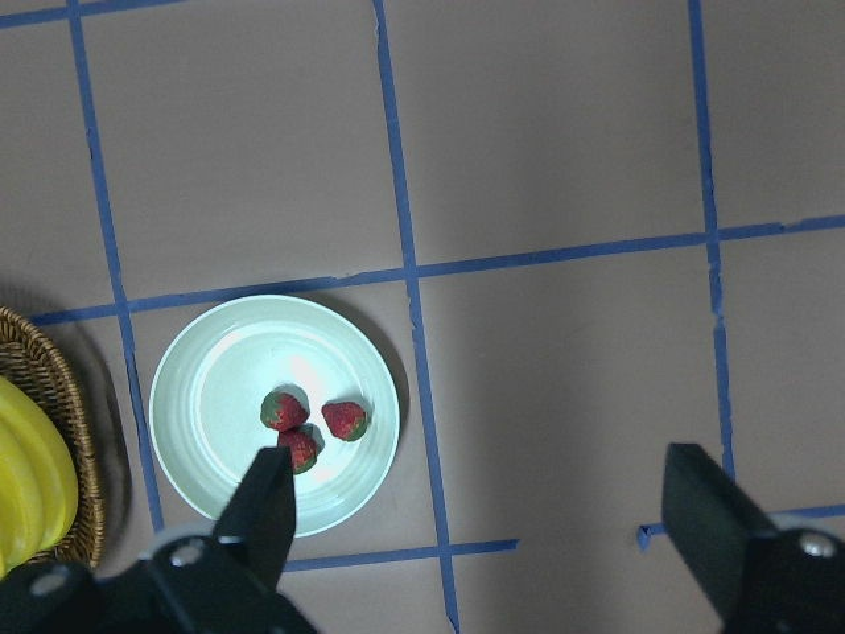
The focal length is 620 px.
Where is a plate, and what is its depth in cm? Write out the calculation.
Pixel: (256, 344)
Endpoints: (153, 387), (397, 437)
Size in the image = sqrt((397 - 153)^2 + (437 - 387)^2) = 249 px
Physical size ≈ 19.7 cm
Distance from the camera = focal length * physical size / size in the image = 620 * 19.7 / 249 = 49.1 cm
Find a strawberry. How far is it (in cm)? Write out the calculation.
Pixel: (347, 422)
Endpoints: (338, 402), (356, 438)
Size in the image = sqrt((356 - 338)^2 + (438 - 402)^2) = 40 px
Physical size ≈ 3.2 cm
Distance from the camera = focal length * physical size / size in the image = 620 * 3.2 / 40 = 49.6 cm
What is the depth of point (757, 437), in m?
0.500
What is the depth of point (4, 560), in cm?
42.8
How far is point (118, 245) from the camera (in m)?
0.498
